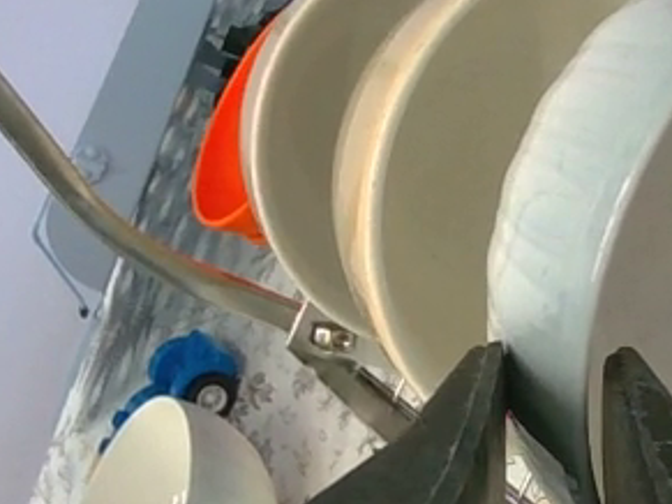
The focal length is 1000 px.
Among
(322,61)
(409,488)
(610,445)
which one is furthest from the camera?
(322,61)

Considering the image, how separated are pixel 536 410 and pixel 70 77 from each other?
78.9 cm

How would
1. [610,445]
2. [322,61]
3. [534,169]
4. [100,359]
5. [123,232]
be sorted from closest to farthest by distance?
[610,445], [534,169], [322,61], [123,232], [100,359]

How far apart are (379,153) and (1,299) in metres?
0.682

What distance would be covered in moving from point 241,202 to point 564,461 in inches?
12.38

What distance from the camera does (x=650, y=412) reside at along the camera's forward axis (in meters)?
0.107

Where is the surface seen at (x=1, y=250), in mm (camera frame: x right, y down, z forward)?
(-244, -1, 823)

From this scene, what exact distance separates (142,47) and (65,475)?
31.1cm

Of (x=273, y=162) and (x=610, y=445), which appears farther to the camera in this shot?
(x=273, y=162)

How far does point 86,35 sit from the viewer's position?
2.888ft

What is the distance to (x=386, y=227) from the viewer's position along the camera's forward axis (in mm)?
189

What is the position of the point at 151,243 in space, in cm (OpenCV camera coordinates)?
(-5.5, -0.3, 32.9)

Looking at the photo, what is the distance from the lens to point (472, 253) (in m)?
0.196

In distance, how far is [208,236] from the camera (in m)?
0.673

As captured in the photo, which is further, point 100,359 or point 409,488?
point 100,359

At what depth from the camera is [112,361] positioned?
734mm

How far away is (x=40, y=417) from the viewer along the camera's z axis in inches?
32.24

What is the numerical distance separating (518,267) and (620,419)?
0.031 m

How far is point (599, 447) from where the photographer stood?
0.416 feet

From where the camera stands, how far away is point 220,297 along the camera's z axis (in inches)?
13.21

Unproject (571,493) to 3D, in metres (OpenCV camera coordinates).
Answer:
(0.032, 0.033, 0.131)

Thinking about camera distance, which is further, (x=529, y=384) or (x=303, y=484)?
(x=303, y=484)

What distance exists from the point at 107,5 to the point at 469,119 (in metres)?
0.750
